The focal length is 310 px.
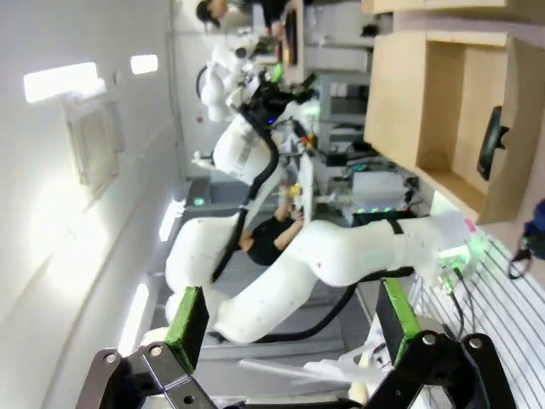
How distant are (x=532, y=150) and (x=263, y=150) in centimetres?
59.0

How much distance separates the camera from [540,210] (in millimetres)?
247

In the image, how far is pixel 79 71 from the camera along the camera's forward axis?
204.8 centimetres

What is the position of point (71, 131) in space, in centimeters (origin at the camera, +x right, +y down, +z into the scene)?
(-157.6, -62.2, 203.5)

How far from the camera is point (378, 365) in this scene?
88.5 cm

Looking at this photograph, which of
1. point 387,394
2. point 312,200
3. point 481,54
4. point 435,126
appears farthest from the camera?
point 312,200

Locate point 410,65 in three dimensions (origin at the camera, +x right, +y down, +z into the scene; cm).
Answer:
(23.3, -24.7, 45.4)

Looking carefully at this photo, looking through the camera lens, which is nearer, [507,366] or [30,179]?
[507,366]

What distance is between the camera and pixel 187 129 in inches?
194.16

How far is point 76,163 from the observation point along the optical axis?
6.967 ft

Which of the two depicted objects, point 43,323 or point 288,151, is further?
point 288,151

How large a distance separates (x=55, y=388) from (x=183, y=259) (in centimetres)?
187.2

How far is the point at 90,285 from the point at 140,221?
3.917 feet

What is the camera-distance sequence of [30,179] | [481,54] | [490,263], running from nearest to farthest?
[481,54] < [490,263] < [30,179]

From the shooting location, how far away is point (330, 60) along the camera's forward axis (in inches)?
108.47

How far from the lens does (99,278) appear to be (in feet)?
7.76

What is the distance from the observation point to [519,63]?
23.8 centimetres

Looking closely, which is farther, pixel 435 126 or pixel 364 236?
pixel 364 236

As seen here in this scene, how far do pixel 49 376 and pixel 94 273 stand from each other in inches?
39.93

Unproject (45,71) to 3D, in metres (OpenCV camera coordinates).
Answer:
(-1.589, -0.977, 1.602)

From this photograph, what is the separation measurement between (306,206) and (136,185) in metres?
2.08

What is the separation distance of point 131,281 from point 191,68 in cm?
336.6

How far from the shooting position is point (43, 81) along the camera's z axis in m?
1.60
